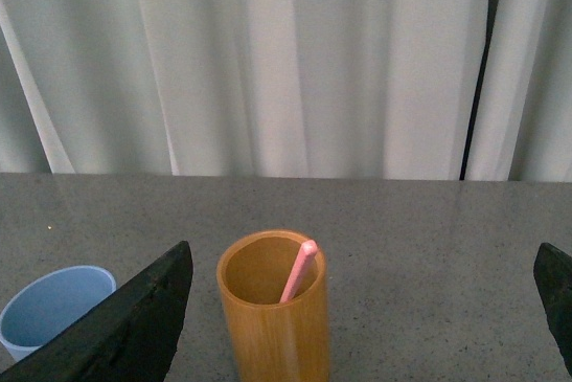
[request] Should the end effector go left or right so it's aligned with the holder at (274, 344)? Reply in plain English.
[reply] Relative to the gripper, the holder at (274, 344) is on the left.
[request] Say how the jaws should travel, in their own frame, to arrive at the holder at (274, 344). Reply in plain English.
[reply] In the end effector's own frame, reaching the holder at (274, 344) takes a move of 0.041 m left, 0.184 m down and 0.109 m forward.
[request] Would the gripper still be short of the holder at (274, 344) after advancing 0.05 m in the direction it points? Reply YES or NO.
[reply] YES
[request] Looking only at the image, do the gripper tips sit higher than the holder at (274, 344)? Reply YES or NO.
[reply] YES.
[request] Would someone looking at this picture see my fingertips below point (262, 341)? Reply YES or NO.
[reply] NO.
